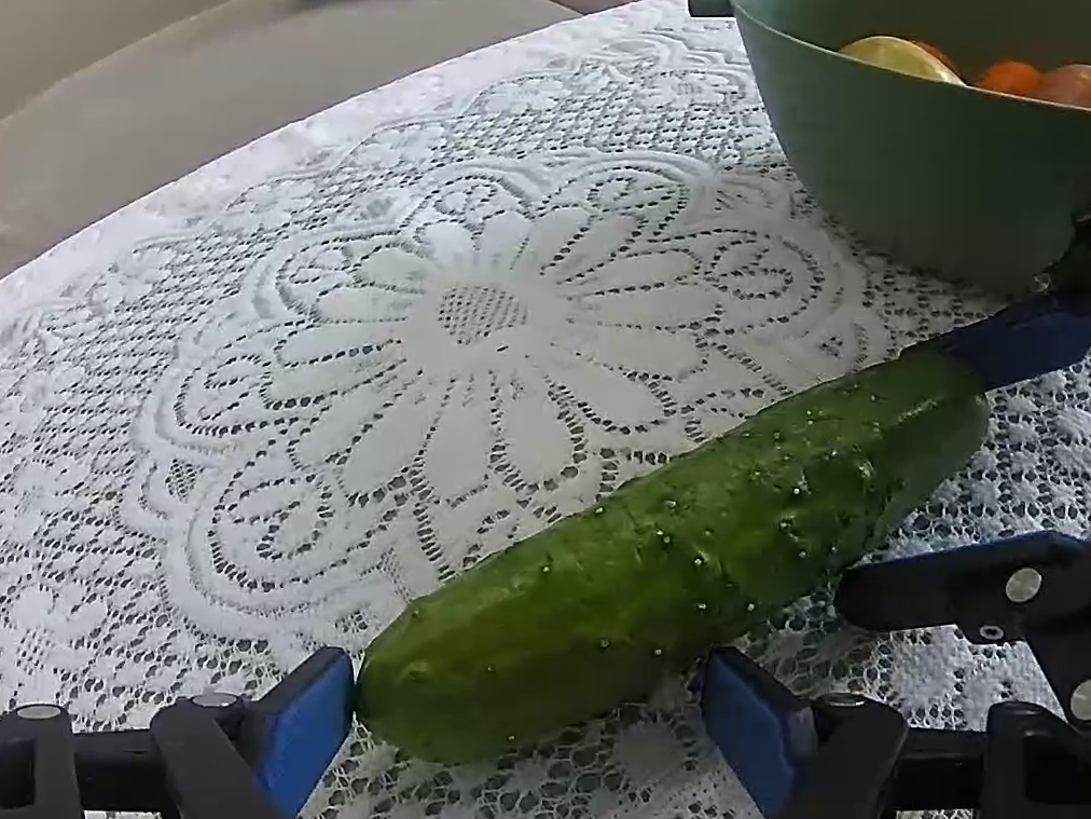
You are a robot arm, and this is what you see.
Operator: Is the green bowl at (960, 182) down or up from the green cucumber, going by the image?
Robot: up
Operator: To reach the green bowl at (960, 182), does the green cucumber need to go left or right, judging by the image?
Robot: right
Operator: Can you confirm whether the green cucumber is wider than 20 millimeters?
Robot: yes
